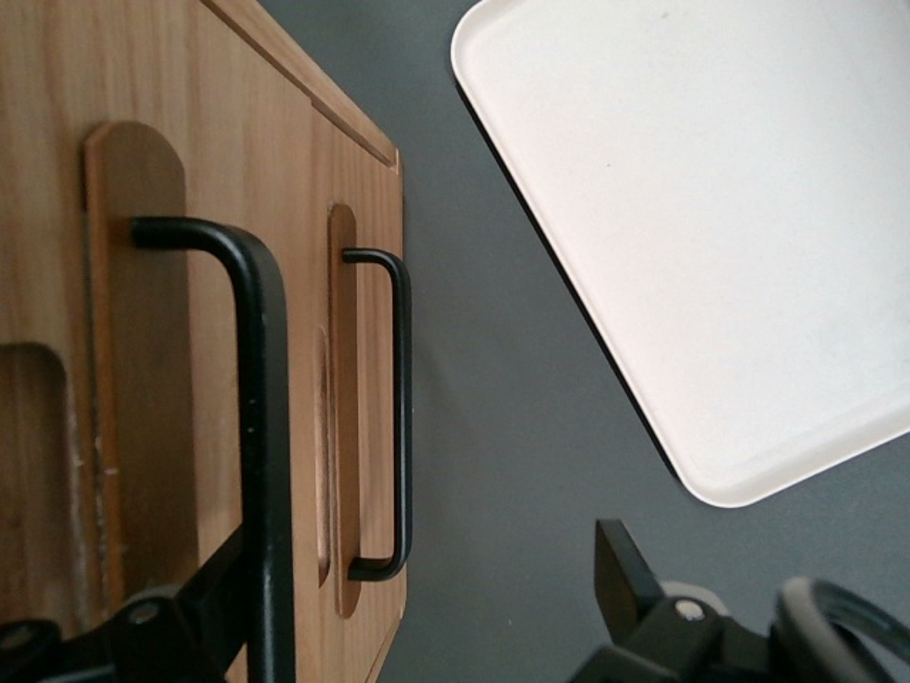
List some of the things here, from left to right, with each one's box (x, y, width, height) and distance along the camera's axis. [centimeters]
1. wooden cabinet: [0, 0, 405, 682]; 18.8 cm
2. white tray: [452, 0, 458, 507]; 35.9 cm

